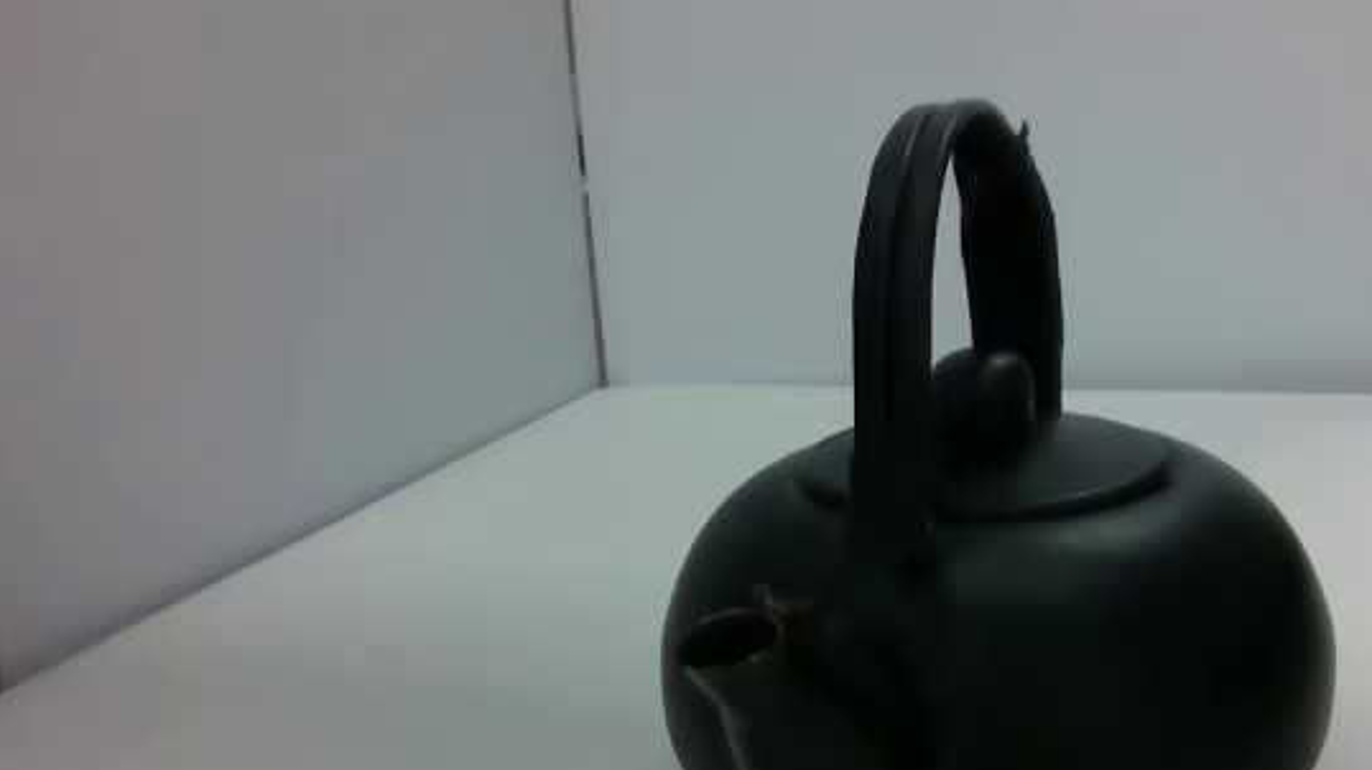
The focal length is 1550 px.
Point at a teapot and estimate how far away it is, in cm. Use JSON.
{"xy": [1000, 707], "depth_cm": 26.6}
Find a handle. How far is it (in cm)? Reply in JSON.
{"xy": [896, 299], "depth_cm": 26.2}
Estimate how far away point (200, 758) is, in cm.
42.3
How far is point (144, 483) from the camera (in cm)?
53.4
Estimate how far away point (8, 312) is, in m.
0.478
